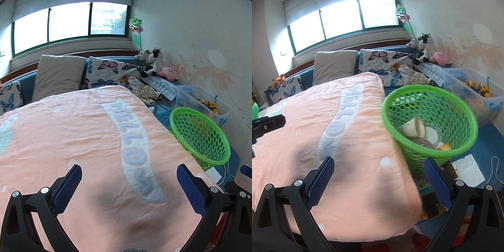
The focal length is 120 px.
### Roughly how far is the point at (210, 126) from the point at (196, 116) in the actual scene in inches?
3.2

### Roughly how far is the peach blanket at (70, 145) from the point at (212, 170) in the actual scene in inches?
29.7

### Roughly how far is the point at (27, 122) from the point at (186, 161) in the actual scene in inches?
21.5

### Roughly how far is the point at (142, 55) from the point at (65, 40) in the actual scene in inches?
50.8

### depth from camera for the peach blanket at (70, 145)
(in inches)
11.0

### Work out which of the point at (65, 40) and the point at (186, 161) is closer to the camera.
point at (186, 161)

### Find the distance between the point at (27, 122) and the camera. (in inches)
13.4

